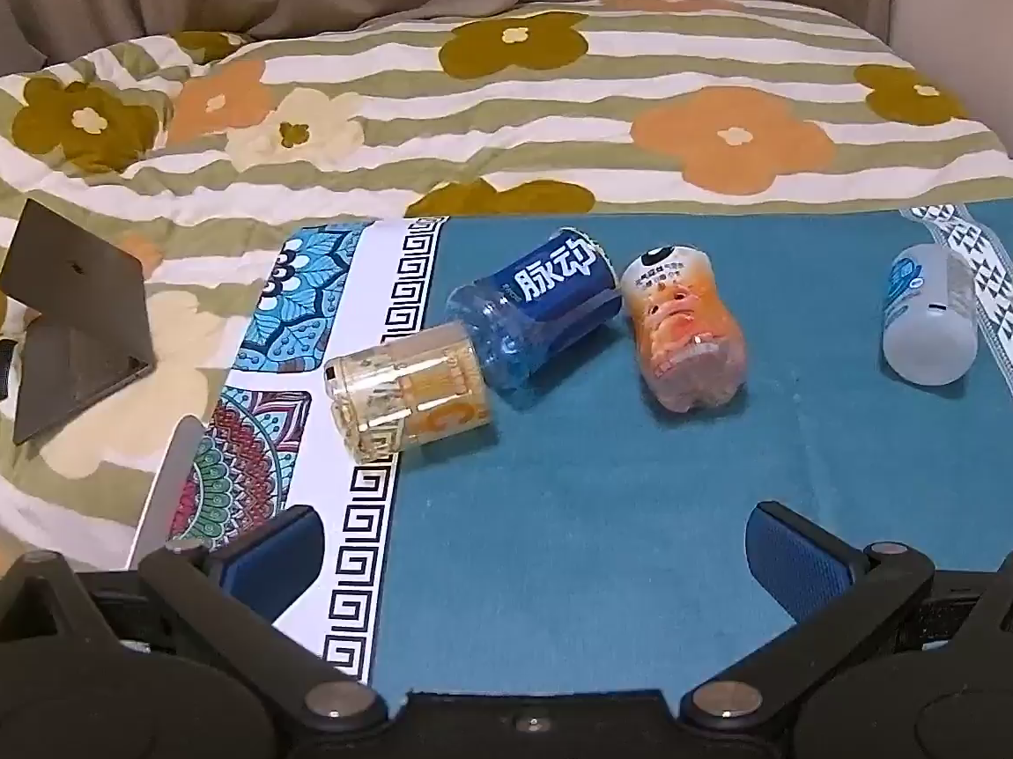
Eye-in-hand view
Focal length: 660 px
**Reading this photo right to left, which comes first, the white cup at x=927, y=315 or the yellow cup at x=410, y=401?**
the white cup

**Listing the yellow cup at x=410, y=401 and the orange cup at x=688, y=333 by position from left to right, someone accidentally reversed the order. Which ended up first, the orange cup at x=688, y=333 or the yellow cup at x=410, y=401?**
the orange cup

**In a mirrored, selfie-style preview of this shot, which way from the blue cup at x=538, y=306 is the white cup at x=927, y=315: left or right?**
left

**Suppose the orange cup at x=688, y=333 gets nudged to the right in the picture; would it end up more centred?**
no

